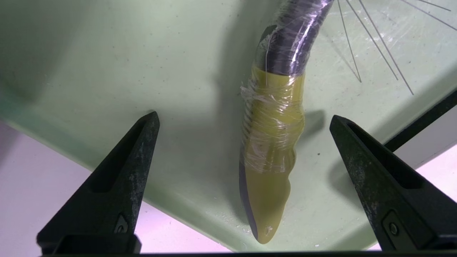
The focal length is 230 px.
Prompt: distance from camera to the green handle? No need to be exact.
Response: Approx. 10 centimeters.

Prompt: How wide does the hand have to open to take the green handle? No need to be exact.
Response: Approx. 3 centimeters.

